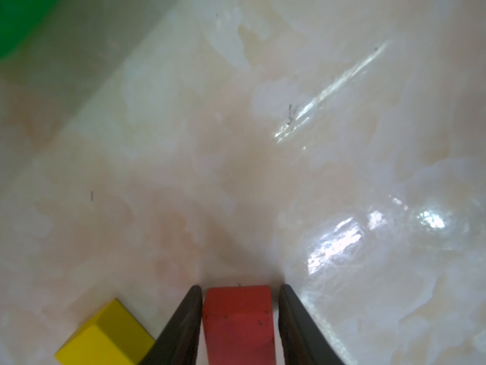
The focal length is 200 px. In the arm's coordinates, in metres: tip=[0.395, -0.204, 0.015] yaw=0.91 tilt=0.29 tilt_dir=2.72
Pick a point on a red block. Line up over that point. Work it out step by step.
Red block: pixel (238, 323)
Going straight down, the gripper lands at: (241, 294)
Gap right in the image ≈ 0.000 m
Gap up in the image ≈ -0.003 m
Image right, in the arm's axes = (cos(yaw), sin(yaw)) = (cos(0.91), sin(0.91)) = (0.614, 0.790)
Image up, in the arm's axes = (-sin(yaw), cos(yaw)) = (-0.790, 0.614)
Move = gap right × image right + gap up × image up = 0.000 × (0.614, 0.790) + (-0.003) × (-0.790, 0.614) = (0.002, -0.002) m
Target = tip + move = (0.395, -0.204) + (0.002, -0.002) = (0.397, -0.206) m
Distance to move = √(0.002² + (-0.002)²) = 0.003 m
Lined up before the move (within 0.02 m)? 0.003 < 0.02, so yes
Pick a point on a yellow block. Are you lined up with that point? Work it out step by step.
Yellow block: pixel (110, 340)
Going straight down, the gripper lands at: (241, 294)
Gap right in the image ≈ -0.058 m
Gap up in the image ≈ -0.016 m
Image right, in the arm's axes = (cos(yaw), sin(yaw)) = (cos(0.91), sin(0.91)) = (0.614, 0.790)
Image up, in the arm's axes = (-sin(yaw), cos(yaw)) = (-0.790, 0.614)
Move = gap right × image right + gap up × image up = -0.058 × (0.614, 0.790) + (-0.016) × (-0.790, 0.614) = (-0.023, -0.056) m
Target = tip + move = (0.395, -0.204) + (-0.023, -0.056) = (0.372, -0.260) m
Distance to move = √((-0.023)² + (-0.056)²) = 0.061 m
Lined up (within 0.02 m)? 0.061 ≥ 0.02, so no
